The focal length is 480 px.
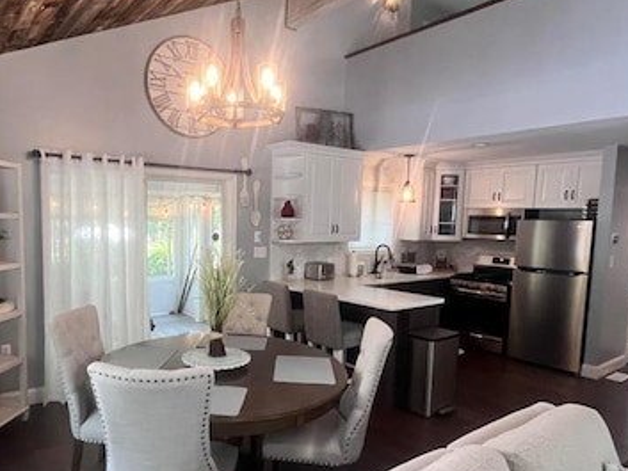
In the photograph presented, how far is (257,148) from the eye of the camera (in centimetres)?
471

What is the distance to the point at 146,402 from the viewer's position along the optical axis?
4.96ft

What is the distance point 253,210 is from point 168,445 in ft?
10.7

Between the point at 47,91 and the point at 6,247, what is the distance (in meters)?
1.19

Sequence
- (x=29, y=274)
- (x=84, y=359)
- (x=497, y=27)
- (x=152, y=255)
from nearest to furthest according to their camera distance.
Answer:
1. (x=84, y=359)
2. (x=29, y=274)
3. (x=497, y=27)
4. (x=152, y=255)

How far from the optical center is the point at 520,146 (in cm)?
486

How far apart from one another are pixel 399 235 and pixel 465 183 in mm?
995

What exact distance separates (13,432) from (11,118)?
2181mm

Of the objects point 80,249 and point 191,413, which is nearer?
point 191,413

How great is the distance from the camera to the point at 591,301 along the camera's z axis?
483 centimetres

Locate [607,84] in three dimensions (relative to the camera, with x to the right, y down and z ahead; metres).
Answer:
(1.97, -1.02, 3.64)

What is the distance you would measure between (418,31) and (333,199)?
174 centimetres

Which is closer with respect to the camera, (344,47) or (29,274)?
(29,274)

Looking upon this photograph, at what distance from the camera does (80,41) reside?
3519 mm

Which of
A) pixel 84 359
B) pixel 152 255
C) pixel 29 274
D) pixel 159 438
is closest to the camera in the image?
pixel 159 438

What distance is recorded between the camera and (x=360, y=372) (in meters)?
2.34

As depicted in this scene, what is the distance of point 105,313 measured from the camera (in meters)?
3.59

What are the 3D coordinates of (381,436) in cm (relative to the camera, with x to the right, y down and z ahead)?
(44, 139, 327)

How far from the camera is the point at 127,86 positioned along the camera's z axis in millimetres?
3790

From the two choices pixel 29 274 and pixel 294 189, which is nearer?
pixel 29 274

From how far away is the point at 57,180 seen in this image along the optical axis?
3.36m

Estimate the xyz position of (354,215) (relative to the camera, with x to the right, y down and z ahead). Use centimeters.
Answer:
(40, -19, 527)

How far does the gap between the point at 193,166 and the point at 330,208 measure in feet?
4.91
